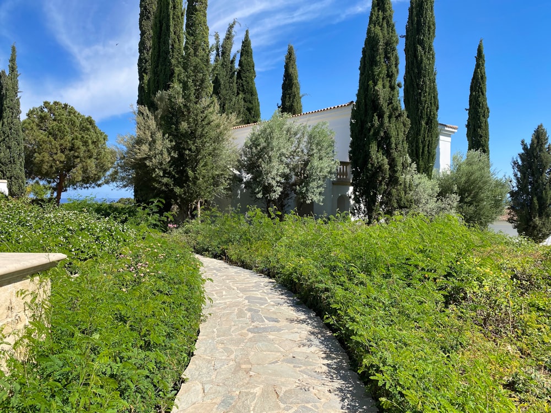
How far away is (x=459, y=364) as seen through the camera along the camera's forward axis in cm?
307

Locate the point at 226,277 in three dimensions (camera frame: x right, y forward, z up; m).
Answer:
(-1.05, 7.32, -1.54)

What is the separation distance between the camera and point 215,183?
14.4m

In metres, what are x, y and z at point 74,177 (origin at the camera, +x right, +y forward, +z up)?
(-14.74, 24.77, 2.12)

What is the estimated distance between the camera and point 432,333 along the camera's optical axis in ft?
12.1

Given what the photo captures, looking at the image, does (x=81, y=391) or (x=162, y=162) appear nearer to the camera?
(x=81, y=391)

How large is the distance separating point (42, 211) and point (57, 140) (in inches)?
795

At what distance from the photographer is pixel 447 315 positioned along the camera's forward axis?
4.51m

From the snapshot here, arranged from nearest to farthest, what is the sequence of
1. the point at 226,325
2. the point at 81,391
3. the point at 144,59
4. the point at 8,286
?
the point at 81,391 < the point at 8,286 < the point at 226,325 < the point at 144,59

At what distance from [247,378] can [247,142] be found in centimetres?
1360

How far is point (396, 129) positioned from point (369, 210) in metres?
3.67

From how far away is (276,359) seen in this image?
3.81 metres

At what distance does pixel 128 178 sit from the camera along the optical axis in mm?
14094

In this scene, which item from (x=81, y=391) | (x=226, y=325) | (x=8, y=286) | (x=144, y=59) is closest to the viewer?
(x=81, y=391)

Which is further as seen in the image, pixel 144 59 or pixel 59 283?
pixel 144 59

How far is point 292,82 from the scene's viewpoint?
25.2 meters

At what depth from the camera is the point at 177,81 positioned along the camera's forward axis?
531 inches

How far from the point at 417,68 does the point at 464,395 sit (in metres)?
18.3

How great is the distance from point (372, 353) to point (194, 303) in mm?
2038

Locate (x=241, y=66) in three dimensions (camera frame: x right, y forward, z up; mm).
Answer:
(-2556, 25109, 10366)

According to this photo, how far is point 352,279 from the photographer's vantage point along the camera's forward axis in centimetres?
496

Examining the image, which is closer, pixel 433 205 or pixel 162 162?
pixel 162 162

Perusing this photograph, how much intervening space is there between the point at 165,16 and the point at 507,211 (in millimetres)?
23246
